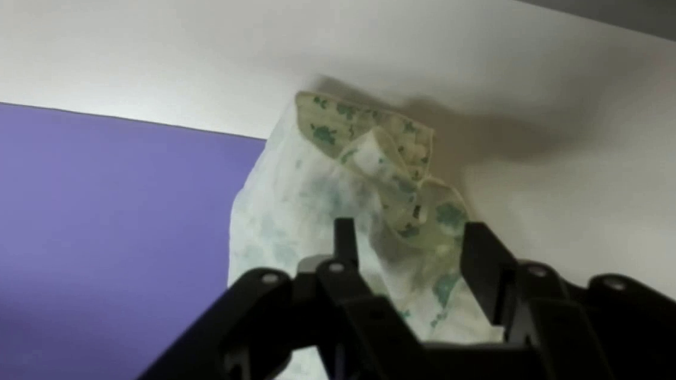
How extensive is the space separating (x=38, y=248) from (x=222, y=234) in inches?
3.90

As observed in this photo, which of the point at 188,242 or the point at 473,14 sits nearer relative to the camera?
the point at 473,14

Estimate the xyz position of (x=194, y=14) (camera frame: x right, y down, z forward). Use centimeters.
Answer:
(-6.8, -8.3, 20.8)

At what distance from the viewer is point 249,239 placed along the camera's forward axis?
0.213m

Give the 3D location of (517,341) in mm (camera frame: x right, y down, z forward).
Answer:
(45, 38, 109)

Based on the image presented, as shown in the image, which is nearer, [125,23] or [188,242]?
[125,23]

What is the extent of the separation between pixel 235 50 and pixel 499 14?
0.423 feet

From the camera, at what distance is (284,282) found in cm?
11.5

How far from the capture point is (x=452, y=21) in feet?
0.707

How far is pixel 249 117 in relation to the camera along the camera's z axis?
22.2cm

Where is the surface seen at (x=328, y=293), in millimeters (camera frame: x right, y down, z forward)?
(-3, 27, 113)

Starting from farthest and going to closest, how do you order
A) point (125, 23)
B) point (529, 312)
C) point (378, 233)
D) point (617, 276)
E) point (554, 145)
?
point (554, 145)
point (125, 23)
point (378, 233)
point (617, 276)
point (529, 312)

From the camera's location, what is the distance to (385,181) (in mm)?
186

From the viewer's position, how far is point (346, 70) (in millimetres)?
219

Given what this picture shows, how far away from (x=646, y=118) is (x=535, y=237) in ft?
0.273

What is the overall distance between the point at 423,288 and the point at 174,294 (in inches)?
5.58

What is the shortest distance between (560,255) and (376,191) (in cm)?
13.7

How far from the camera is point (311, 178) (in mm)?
190

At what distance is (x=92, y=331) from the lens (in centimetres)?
24.9

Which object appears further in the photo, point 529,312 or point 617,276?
point 617,276

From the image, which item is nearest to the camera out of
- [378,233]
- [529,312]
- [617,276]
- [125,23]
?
[529,312]

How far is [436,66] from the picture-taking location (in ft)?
0.725

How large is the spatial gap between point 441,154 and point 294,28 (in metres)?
0.098
